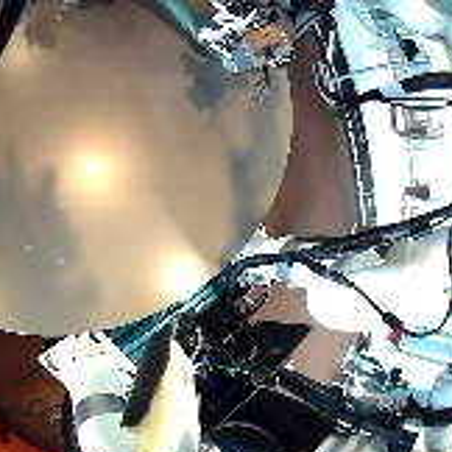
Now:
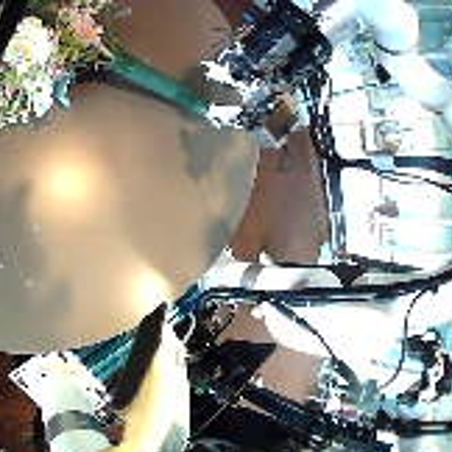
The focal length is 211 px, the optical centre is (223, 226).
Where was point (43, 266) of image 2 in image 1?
[71, 246]
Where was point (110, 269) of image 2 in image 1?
[141, 247]
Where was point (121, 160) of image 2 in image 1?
[148, 134]
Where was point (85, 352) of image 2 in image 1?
[117, 333]
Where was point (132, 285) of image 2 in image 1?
[164, 264]
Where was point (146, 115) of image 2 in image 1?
[171, 88]
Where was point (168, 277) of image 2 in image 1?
[201, 255]
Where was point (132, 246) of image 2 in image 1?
[163, 223]
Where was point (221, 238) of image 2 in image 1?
[254, 212]
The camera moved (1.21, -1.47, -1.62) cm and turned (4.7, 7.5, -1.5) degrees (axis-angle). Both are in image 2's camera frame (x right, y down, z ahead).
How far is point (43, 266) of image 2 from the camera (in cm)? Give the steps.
Same point in image 1: (71, 246)
Lens distortion: too large to triangulate
Depth by eye ≈ 23.0 cm
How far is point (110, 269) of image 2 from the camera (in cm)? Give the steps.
Same point in image 1: (141, 247)
Lens distortion: too large to triangulate
Depth by eye ≈ 30.2 cm
